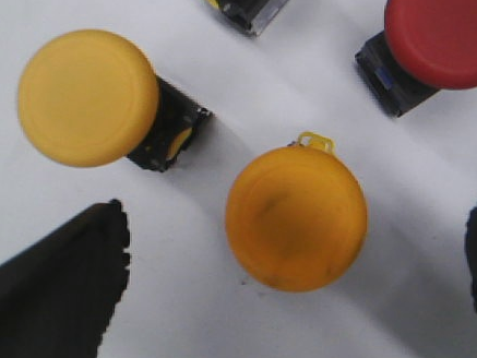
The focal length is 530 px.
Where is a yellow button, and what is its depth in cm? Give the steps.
Location: (88, 86)
Endpoints: (19, 98), (158, 98)
Size in the image = 158 - 19 = 139 px
Real size ~ 3.7 cm
Depth = focal length * real size / size in the image = 530 * 3.7 / 139 = 14.1 cm
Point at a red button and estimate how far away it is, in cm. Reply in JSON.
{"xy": [456, 8], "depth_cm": 14.4}
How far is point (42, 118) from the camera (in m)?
0.144
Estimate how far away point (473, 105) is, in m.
0.216
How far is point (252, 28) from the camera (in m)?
0.206
